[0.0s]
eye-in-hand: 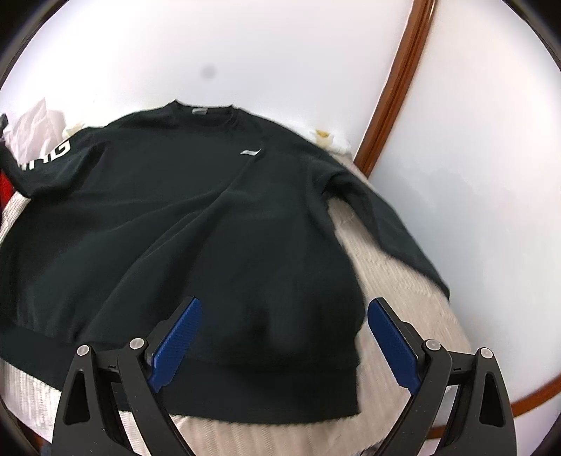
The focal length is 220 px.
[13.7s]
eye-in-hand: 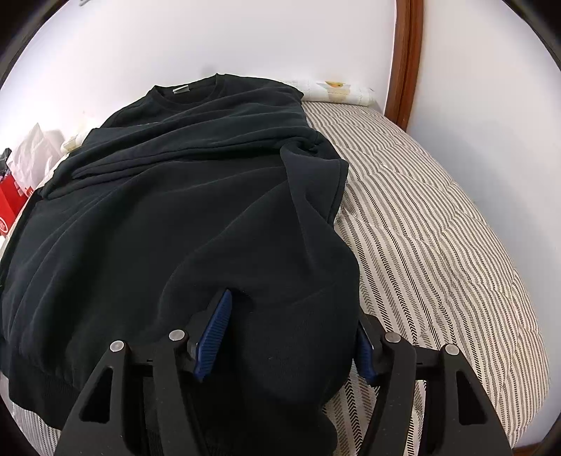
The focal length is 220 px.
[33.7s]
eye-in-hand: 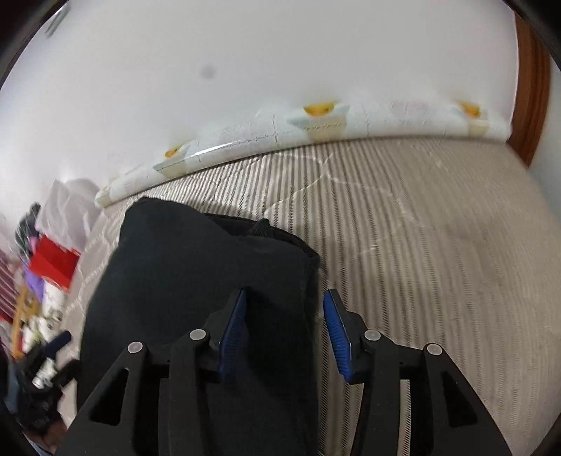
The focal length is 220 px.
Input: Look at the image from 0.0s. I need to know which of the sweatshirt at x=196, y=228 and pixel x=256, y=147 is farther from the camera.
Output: pixel x=256, y=147
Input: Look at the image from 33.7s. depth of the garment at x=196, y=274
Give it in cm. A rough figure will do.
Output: around 15 cm
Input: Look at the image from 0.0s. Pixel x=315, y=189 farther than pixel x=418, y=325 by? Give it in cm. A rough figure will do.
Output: around 10 cm
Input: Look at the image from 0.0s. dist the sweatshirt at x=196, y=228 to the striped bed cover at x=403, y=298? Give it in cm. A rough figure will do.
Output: around 26 cm
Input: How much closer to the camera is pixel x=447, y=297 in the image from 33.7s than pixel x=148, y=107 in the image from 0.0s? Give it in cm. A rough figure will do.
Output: 27 cm
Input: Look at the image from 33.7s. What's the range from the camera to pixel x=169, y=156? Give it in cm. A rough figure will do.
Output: around 33 cm
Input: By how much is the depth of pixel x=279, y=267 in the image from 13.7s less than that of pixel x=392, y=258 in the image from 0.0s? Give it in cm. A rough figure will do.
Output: 17 cm
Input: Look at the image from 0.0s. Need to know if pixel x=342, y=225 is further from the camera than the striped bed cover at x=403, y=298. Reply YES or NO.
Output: YES
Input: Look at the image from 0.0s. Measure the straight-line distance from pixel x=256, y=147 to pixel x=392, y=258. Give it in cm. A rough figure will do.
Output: around 34 cm
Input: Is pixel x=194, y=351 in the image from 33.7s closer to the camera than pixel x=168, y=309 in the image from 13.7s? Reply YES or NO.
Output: YES
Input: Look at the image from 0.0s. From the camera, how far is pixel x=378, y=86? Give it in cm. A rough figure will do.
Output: around 49 cm
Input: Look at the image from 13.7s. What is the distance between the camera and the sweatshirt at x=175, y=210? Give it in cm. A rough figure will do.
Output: around 16 cm
